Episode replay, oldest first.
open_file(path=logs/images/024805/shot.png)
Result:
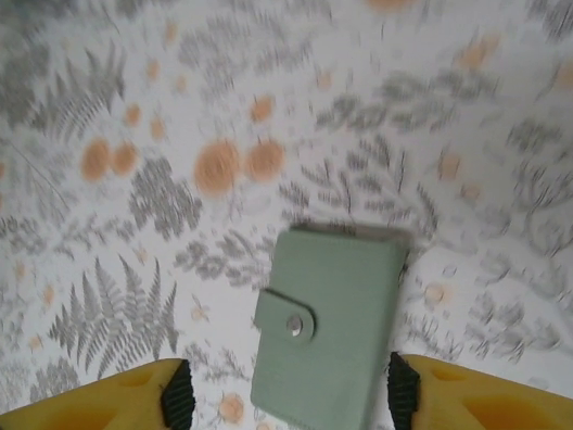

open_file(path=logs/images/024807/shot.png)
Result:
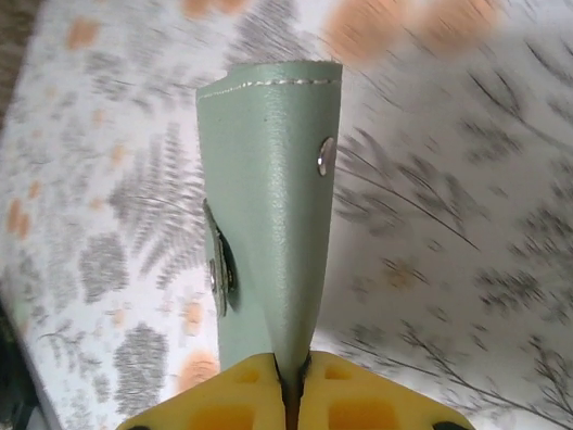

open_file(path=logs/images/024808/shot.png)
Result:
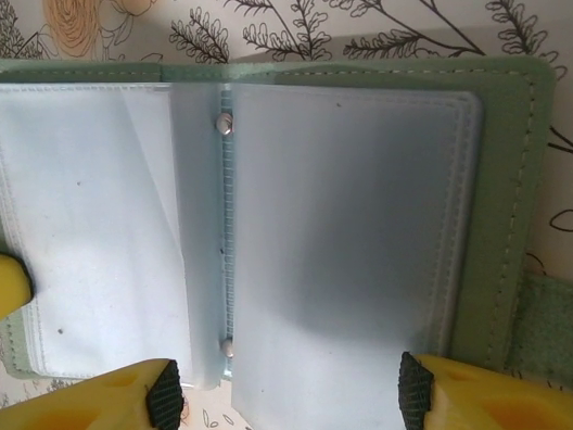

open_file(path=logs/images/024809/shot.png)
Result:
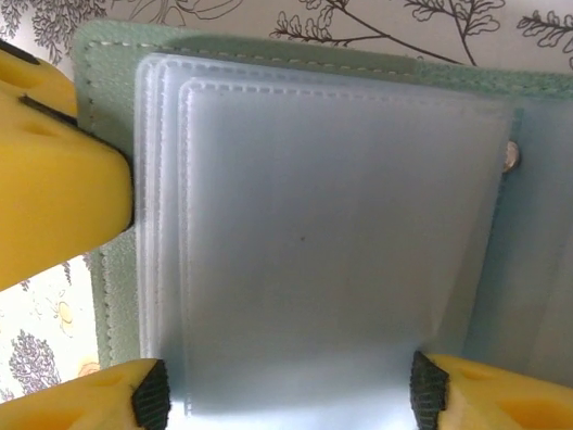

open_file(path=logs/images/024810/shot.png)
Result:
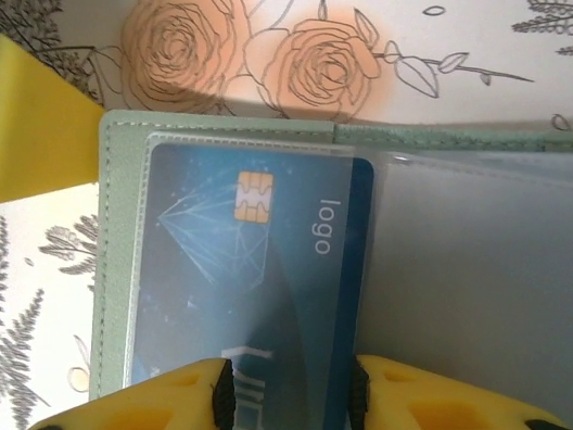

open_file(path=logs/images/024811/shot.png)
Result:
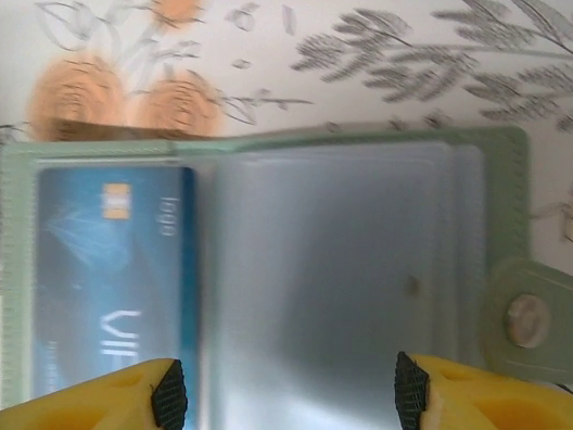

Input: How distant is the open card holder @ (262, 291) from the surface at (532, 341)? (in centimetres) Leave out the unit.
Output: 7.2
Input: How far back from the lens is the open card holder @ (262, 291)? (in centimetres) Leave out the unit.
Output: 12.1
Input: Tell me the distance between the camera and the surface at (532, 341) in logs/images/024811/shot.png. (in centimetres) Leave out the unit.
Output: 10.7
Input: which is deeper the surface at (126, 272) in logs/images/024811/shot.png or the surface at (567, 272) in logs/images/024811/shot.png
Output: surface at (126, 272) in logs/images/024811/shot.png
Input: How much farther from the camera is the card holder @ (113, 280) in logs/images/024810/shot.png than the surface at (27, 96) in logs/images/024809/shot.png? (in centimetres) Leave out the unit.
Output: 4.2
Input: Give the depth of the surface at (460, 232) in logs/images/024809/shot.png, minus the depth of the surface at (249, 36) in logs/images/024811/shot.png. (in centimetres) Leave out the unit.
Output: -4.9
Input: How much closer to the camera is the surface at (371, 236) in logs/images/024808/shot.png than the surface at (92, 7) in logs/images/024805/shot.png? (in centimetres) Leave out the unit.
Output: 34.9
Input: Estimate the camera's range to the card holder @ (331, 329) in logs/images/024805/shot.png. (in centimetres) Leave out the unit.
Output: 22.2
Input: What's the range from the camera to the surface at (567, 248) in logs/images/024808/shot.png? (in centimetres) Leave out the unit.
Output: 8.0
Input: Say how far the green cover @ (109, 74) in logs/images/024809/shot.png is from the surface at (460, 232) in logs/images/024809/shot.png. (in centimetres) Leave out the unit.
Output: 7.0
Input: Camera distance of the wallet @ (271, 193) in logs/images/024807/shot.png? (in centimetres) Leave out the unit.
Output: 7.2
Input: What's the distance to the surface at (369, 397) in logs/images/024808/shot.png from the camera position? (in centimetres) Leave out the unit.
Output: 9.9
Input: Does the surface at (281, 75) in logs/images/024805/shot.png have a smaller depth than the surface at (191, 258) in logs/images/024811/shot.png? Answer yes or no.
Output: no
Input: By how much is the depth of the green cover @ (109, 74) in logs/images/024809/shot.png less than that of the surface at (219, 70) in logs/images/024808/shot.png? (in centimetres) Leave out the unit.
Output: 4.0
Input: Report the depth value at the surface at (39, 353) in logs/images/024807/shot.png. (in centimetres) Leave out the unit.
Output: 35.1
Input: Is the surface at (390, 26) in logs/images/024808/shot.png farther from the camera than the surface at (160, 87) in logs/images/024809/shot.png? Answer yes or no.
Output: yes
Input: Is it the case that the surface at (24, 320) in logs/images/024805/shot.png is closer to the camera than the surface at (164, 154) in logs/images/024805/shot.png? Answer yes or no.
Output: no
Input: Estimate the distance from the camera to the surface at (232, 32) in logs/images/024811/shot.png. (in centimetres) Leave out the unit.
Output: 13.2
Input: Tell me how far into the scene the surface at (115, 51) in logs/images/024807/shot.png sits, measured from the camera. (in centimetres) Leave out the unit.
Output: 35.4
